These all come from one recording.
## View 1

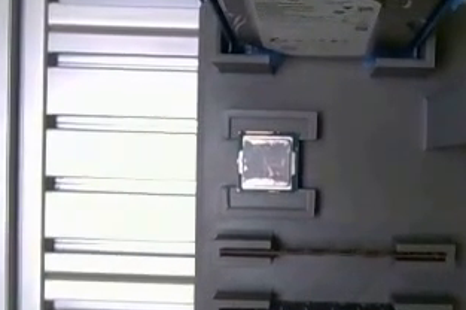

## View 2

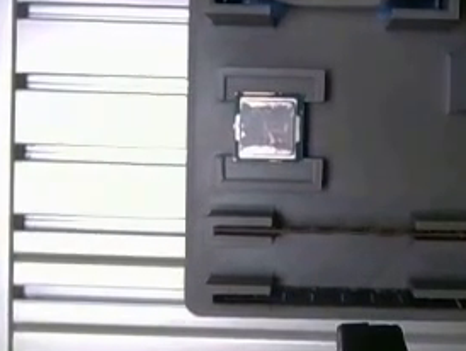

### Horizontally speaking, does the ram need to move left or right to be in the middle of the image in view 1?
left

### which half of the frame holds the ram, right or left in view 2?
right

